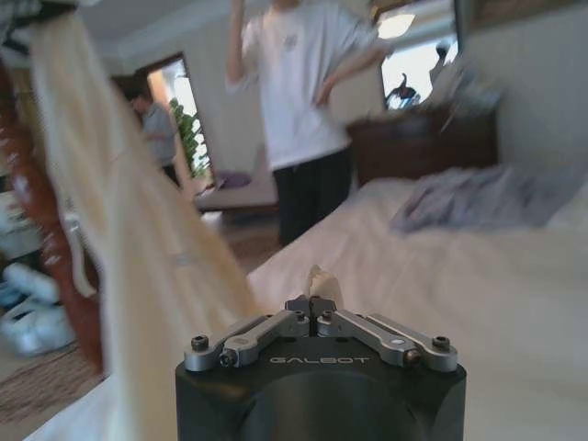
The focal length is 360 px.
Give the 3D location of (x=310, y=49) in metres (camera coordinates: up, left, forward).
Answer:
(0.683, -0.081, 1.407)

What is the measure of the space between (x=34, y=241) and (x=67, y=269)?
1.905m

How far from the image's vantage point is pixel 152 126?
12.129 feet

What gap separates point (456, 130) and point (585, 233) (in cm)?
212.8

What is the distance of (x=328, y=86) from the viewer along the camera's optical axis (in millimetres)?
1408

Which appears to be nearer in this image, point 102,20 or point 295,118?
point 295,118

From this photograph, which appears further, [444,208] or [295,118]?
[295,118]

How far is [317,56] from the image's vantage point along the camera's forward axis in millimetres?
1410

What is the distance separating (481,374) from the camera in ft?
1.527

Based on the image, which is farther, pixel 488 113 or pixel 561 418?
pixel 488 113

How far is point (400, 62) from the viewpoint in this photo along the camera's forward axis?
3184mm

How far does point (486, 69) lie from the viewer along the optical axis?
2931mm

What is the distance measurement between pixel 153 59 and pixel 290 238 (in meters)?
4.076

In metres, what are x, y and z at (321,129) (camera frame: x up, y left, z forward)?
(0.374, -0.125, 1.434)

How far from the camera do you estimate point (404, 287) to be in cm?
75.0

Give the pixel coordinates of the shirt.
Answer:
(139, 240)

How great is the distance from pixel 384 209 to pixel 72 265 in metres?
1.008

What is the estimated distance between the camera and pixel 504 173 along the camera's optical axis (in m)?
1.114
